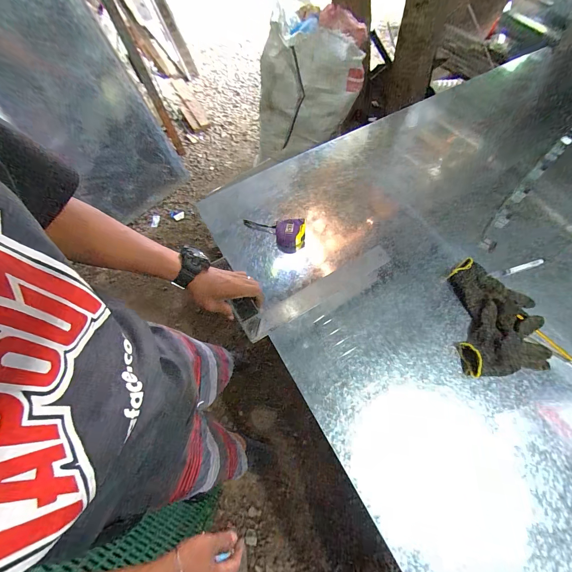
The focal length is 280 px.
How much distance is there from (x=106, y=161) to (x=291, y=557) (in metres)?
1.98

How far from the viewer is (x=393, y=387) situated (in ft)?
1.79

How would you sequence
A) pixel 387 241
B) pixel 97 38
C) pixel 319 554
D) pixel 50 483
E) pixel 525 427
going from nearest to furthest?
pixel 50 483, pixel 525 427, pixel 387 241, pixel 319 554, pixel 97 38

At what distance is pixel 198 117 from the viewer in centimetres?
192.6

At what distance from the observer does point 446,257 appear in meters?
0.66

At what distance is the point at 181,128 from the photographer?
1.83 metres

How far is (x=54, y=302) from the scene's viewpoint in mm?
255

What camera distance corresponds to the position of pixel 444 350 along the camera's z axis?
57.8 centimetres

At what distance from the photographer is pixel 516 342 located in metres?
0.56

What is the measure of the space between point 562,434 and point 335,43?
45.81 inches

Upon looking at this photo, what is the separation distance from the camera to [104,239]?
0.42 m

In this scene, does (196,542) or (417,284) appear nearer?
(196,542)

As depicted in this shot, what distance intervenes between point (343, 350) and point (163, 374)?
0.34 meters

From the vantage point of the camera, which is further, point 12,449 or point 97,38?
point 97,38

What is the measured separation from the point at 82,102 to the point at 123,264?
4.535 feet

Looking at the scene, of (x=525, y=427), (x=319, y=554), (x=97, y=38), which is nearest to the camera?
(x=525, y=427)

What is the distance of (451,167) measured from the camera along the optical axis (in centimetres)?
187.2

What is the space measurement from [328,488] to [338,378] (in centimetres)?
86.0

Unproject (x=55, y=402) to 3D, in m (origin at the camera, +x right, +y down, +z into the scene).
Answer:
(-0.206, 0.104, 0.251)

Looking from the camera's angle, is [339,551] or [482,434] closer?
[482,434]

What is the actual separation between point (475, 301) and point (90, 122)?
1770mm

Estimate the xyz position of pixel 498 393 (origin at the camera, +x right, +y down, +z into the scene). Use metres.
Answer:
(0.407, 0.205, 0.538)

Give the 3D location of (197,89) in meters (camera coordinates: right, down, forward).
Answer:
(-0.634, -1.419, 2.026)
